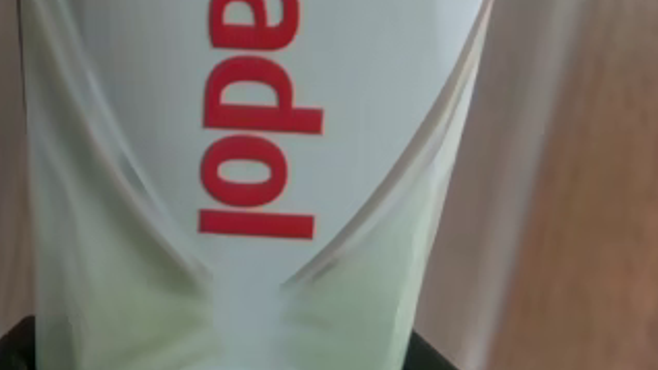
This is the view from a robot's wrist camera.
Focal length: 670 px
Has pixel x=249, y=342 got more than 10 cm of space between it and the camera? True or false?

false

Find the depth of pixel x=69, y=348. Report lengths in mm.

73 mm

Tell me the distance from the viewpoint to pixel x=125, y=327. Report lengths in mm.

73 mm

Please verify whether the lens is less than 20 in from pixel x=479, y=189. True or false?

true

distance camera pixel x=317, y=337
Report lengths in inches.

3.0 in

